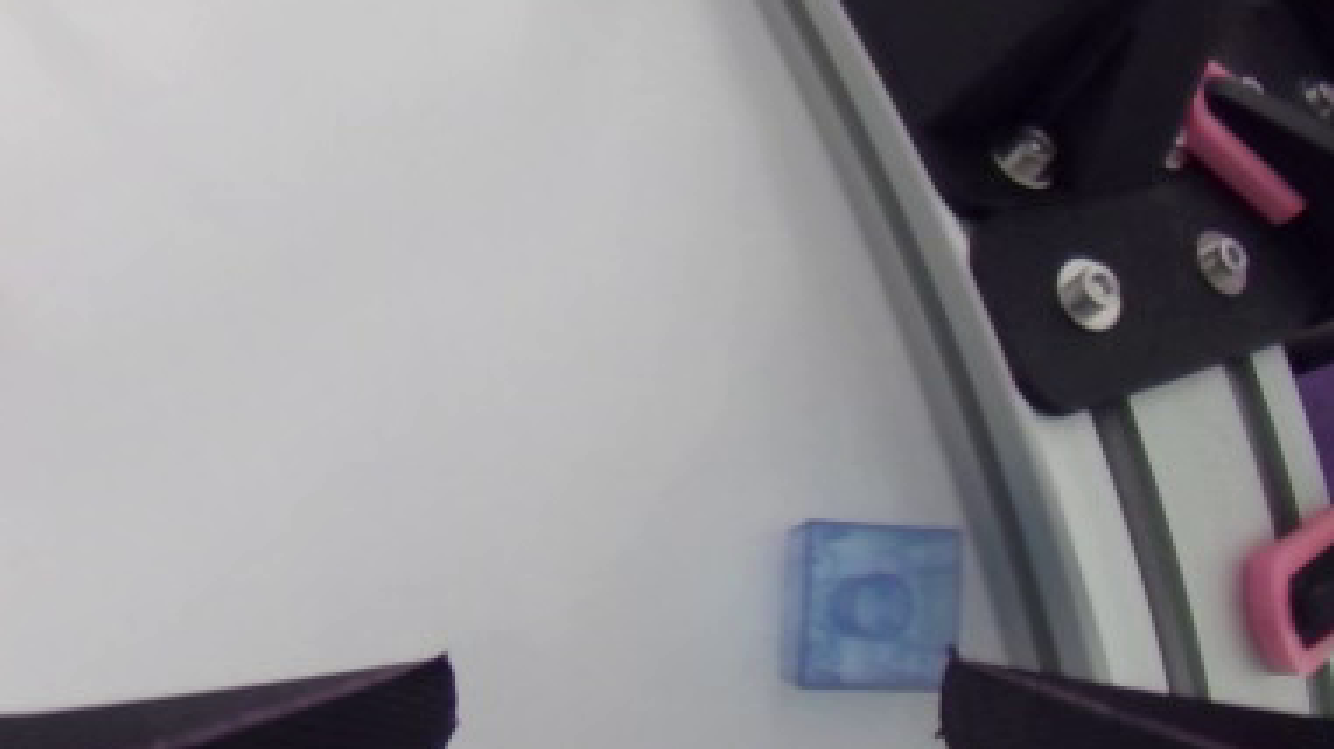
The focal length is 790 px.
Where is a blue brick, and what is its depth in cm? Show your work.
Position in the image: (873, 603)
Edges: (786, 605), (957, 605)
Apparent size = 957 - 786 = 171 px
Real size ~ 3.3 cm
Distance = focal length * real size / apparent size = 790 * 3.3 / 171 = 15.2 cm
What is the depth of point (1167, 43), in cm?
10.6
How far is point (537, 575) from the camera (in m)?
0.161
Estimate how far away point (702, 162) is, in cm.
18.0
